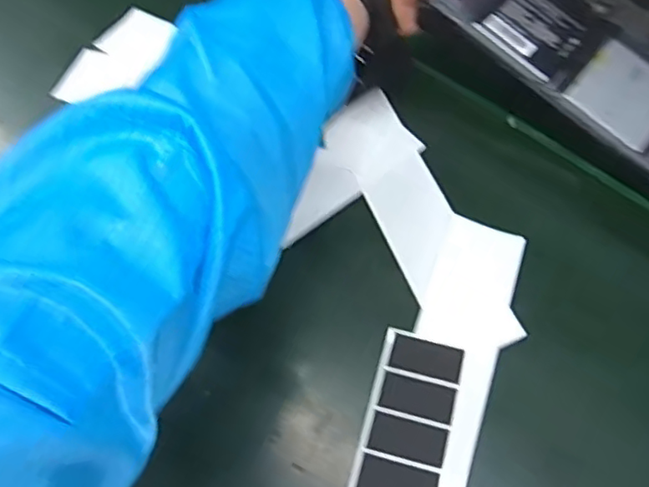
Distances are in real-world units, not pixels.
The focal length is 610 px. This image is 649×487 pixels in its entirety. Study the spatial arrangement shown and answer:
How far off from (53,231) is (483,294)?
0.294 metres

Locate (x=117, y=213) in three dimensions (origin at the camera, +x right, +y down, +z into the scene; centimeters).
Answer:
(-7.8, -1.2, 24.1)

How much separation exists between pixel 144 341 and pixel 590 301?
12.35 inches

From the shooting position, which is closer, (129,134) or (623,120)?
(129,134)

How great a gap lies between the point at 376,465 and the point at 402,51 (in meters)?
0.324

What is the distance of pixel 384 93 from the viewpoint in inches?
20.07

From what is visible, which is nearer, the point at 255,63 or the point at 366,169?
the point at 255,63

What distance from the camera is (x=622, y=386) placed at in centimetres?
38.9

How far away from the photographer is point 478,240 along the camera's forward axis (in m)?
0.447

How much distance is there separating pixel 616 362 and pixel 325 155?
257mm

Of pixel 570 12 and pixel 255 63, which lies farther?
pixel 570 12

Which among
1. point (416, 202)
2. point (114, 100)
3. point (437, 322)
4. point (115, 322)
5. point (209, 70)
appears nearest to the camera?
point (115, 322)

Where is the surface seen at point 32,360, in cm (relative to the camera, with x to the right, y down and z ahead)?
(-8.5, 3.4, 18.9)

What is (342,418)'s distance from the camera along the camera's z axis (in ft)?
1.290

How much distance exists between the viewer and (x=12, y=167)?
0.856 ft

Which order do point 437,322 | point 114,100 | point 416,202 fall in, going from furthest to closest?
1. point 416,202
2. point 437,322
3. point 114,100

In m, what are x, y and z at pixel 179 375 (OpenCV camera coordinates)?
(-0.060, 0.055, 0.268)

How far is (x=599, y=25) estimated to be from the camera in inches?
19.77

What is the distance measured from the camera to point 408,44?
501 millimetres

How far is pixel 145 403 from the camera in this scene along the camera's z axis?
22.7 centimetres

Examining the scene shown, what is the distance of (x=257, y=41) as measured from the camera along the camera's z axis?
1.093ft

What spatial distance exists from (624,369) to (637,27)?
1.001 feet

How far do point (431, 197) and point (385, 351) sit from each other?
0.127 meters
